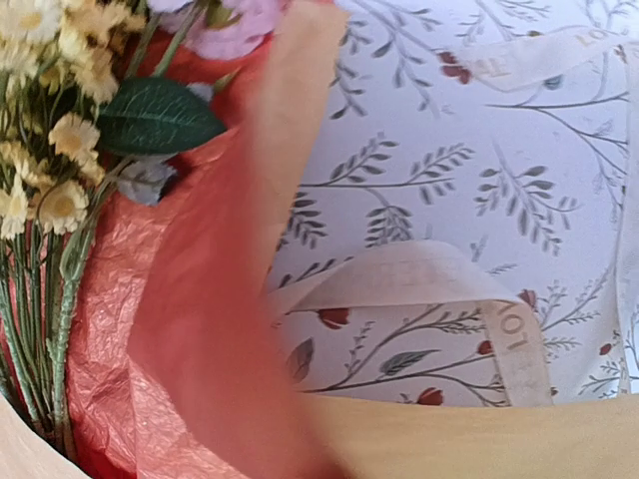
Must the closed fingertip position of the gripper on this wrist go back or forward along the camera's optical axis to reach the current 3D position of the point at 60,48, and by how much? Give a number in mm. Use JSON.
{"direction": "back", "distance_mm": 20}

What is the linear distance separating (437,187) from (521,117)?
0.170 feet

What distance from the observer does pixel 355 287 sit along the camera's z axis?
0.128 meters

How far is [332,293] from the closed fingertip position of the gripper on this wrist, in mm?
47

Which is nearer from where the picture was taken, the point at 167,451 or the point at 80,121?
the point at 80,121

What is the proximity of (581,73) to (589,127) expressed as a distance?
0.029 meters

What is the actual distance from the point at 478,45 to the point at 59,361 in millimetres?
249

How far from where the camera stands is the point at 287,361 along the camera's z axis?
0.131 metres

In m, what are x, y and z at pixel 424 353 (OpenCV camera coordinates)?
(0.042, 0.047, 0.127)

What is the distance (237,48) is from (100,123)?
0.199ft

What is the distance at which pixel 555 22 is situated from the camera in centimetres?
11.9

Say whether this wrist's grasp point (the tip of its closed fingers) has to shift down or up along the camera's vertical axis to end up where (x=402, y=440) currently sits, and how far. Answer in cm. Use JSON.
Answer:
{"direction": "down", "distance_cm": 3.8}

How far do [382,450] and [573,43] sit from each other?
8.56 inches

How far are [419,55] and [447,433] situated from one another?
16.6 cm

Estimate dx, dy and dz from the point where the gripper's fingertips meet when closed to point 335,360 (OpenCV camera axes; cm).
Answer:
(0.5, -0.3, 3.6)

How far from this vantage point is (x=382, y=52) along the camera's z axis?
0.126 m

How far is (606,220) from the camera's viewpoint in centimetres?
11.9

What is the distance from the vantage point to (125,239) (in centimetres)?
13.4

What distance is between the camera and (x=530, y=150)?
0.400 ft

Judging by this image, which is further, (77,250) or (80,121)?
(77,250)

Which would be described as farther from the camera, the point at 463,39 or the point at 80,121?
the point at 463,39

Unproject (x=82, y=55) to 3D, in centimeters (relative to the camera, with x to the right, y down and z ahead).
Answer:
(-7.5, -5.7, 7.8)

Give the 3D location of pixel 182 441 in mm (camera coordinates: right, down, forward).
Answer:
(-63, 93, 127)

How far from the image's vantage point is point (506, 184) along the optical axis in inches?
4.85

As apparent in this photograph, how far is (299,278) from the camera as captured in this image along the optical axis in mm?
130
